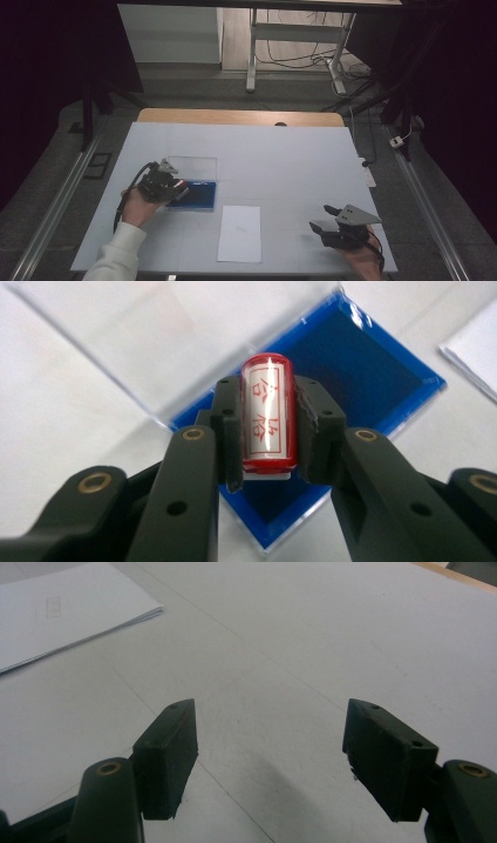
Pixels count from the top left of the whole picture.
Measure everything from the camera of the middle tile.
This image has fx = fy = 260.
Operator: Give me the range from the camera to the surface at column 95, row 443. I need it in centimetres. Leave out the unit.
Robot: 15.5
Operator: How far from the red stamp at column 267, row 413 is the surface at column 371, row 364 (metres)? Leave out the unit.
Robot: 0.083
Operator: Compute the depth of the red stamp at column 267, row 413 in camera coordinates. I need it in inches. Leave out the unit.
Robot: 4.0
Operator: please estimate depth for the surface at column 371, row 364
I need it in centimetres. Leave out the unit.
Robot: 14.5
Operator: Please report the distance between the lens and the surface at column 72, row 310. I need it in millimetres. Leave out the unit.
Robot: 183
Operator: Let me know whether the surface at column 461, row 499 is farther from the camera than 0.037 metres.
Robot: Yes
